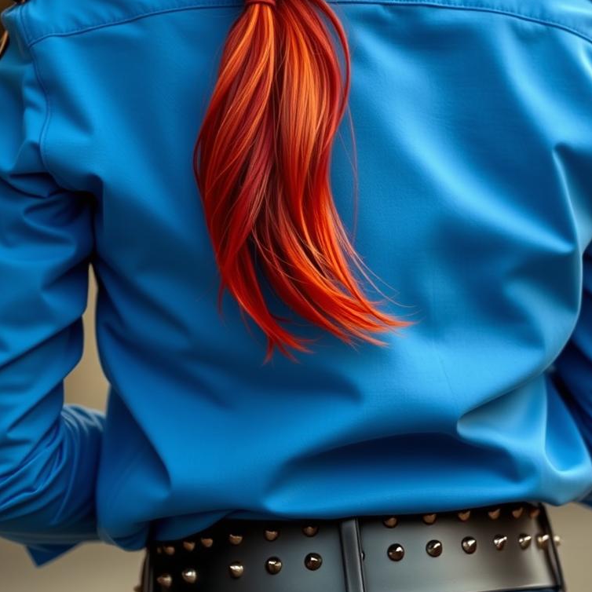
What's the distance from my viewpoint to the black leather belt at <345, 563>?
About 1.28 metres.

